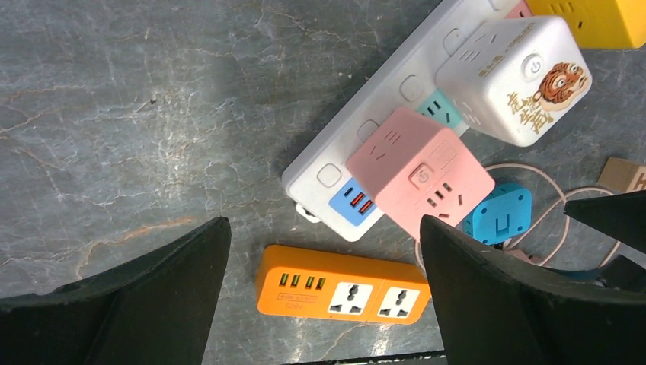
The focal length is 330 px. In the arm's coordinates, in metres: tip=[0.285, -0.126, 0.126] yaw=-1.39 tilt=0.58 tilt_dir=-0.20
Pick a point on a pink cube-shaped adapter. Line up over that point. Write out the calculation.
Pink cube-shaped adapter: pixel (416, 169)
Where the gripper would land: (292, 164)
Gap right in the picture: about 0.059 m
Gap up in the picture: about 0.013 m
Picture right, in the arm's axes = (cos(yaw), sin(yaw)) = (cos(-1.39), sin(-1.39)) = (0.180, -0.984)
Picture up, in the arm's axes = (-sin(yaw), cos(yaw)) = (0.984, 0.180)
Move = gap right * picture right + gap up * picture up = 0.059 * (0.180, -0.984) + 0.013 * (0.984, 0.180) = (0.023, -0.056) m
Target = tip + move = (0.285, -0.126) + (0.023, -0.056) = (0.308, -0.182) m
Length of the move = sqrt(0.023^2 + (-0.056)^2) = 0.061 m
Already lined up (within 0.02 m)? 0.061 >= 0.02, so no
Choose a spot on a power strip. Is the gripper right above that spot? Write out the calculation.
Power strip: pixel (315, 284)
Where the gripper would land: (292, 164)
Gap right in the picture: about 0.013 m
Gap up in the picture: about -0.102 m
Picture right, in the arm's axes = (cos(yaw), sin(yaw)) = (cos(-1.39), sin(-1.39)) = (0.180, -0.984)
Picture up, in the arm's axes = (-sin(yaw), cos(yaw)) = (0.984, 0.180)
Move = gap right * picture right + gap up * picture up = 0.013 * (0.180, -0.984) + (-0.102) * (0.984, 0.180) = (-0.098, -0.031) m
Target = tip + move = (0.285, -0.126) + (-0.098, -0.031) = (0.187, -0.157) m
Length of the move = sqrt((-0.098)^2 + (-0.031)^2) = 0.103 m
Lined up (within 0.02 m)? 0.103 >= 0.02, so no
